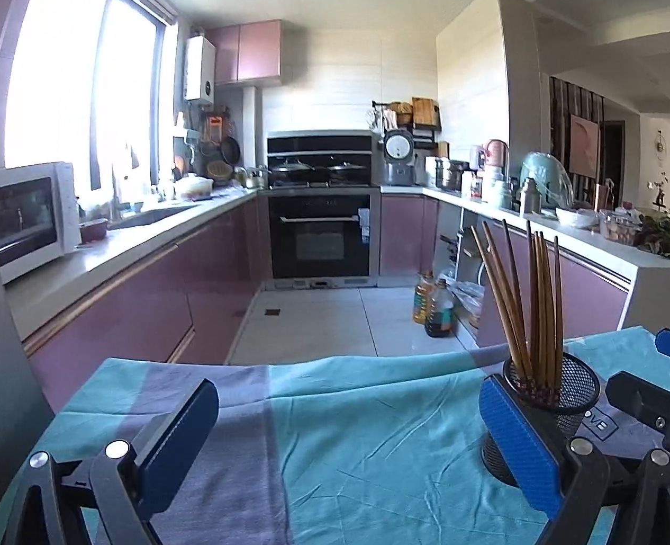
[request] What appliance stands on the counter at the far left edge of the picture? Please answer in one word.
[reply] Microwave
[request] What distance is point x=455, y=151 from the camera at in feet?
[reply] 7.7 feet
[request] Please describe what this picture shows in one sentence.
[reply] The picture shows a kitchen with glossy purple cabinets and pale countertops, seen across a cloth-covered table where a black mesh holder of chopsticks stands among dark gripper fingers.
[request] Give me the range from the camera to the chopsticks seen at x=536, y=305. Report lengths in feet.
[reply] 0.9 feet
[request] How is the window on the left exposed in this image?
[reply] The window is overexposed and appears almost entirely white.
